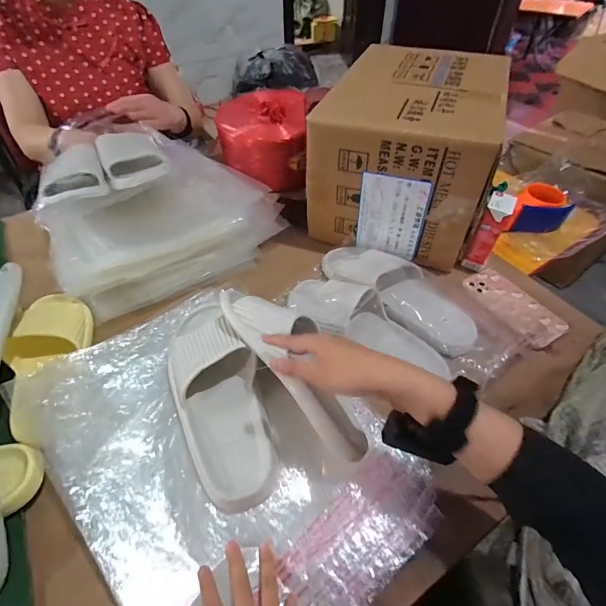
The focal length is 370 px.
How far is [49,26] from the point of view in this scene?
2.573 feet

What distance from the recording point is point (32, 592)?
0.39 meters

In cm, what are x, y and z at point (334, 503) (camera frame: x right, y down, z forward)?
(3.6, 22.7, 42.1)

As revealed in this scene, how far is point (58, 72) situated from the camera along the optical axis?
0.82 m

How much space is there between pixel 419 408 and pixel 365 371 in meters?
0.06

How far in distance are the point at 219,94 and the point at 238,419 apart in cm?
219.9

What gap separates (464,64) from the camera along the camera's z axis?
0.68 meters

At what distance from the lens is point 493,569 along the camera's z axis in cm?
44.3

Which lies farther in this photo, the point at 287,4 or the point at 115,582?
the point at 287,4

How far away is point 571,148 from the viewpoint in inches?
53.49

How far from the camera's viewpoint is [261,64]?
6.727ft

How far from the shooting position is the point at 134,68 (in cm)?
89.9

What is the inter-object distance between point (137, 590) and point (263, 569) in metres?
0.12

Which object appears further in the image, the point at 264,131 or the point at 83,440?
the point at 264,131

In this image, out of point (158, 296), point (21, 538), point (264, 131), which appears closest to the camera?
point (21, 538)

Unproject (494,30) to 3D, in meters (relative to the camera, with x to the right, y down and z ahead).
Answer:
(1.049, -1.487, 2.032)

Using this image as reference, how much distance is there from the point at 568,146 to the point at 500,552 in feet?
4.81

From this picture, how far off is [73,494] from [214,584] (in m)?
0.18

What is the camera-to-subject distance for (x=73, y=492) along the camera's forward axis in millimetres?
399

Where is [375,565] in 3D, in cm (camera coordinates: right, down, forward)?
(7.6, 27.6, 39.1)

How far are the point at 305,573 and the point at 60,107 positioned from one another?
102.2 centimetres

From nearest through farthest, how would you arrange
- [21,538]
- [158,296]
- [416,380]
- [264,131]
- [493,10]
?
1. [416,380]
2. [21,538]
3. [158,296]
4. [264,131]
5. [493,10]

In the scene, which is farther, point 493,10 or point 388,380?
point 493,10
